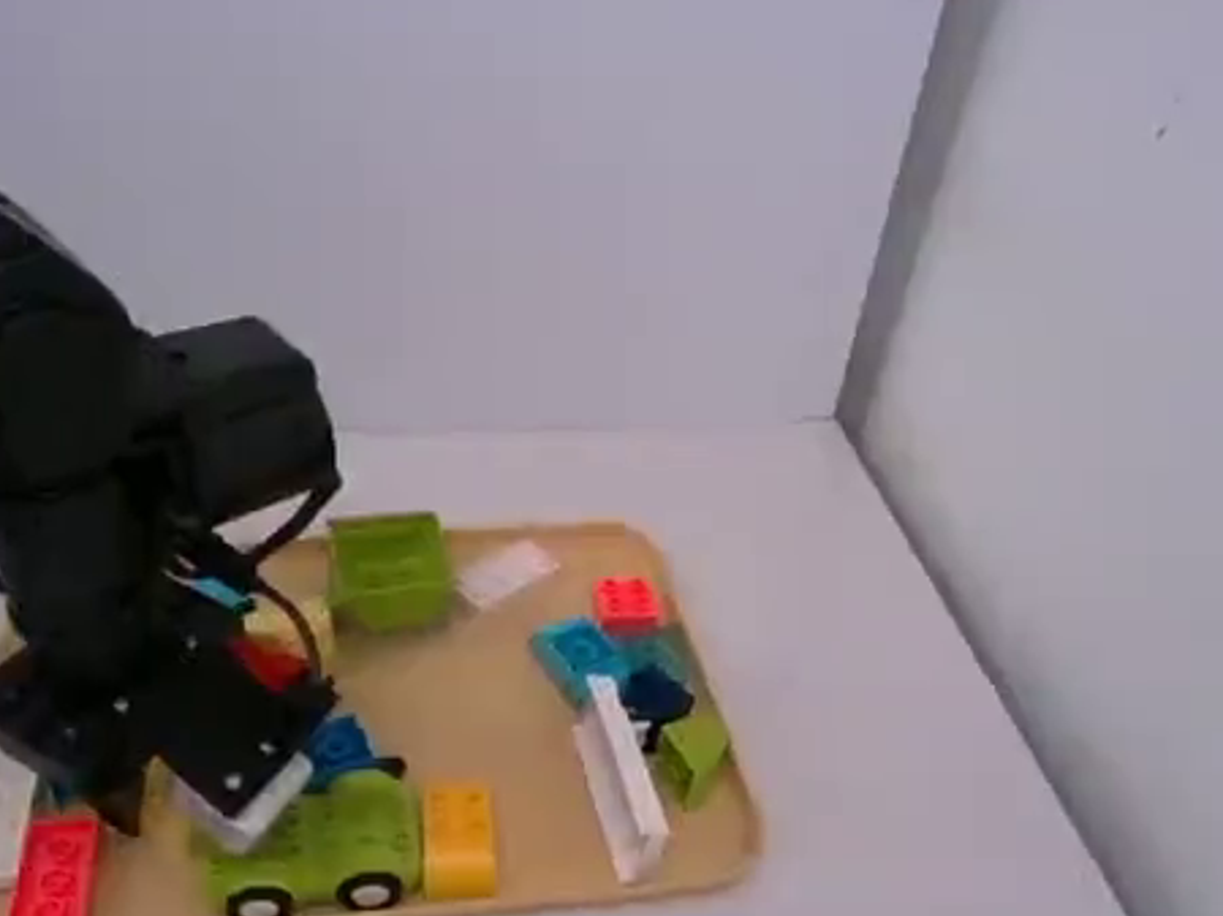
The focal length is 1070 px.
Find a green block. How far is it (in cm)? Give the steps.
Pixel: (390, 583)
Edge pixels: (332, 572), (452, 572)
Size in pixels = 452 - 332 = 120 px
Physical size ≈ 6.7 cm
Depth = focal length · physical size / size in pixels = 1070 · 6.7 / 120 = 59.7 cm
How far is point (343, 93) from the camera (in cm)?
61.5
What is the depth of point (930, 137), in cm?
70.5
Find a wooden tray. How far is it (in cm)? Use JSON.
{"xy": [457, 699], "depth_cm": 57.7}
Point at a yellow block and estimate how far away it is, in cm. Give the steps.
Pixel: (457, 808)
Edge pixels: (460, 784), (460, 898)
Size in pixels = 898 - 784 = 114 px
Physical size ≈ 5.3 cm
Depth = focal length · physical size / size in pixels = 1070 · 5.3 / 114 = 49.7 cm
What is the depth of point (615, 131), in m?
0.65
